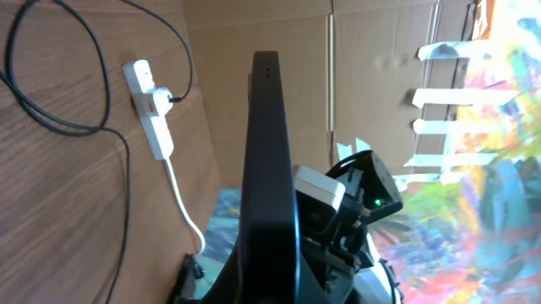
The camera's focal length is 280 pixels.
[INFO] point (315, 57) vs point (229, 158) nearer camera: point (315, 57)
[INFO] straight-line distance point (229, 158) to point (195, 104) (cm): 26
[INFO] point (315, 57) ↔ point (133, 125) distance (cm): 59
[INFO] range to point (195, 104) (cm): 88
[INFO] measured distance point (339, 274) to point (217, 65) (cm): 82
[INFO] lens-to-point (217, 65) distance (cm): 90
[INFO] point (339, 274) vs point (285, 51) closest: point (339, 274)
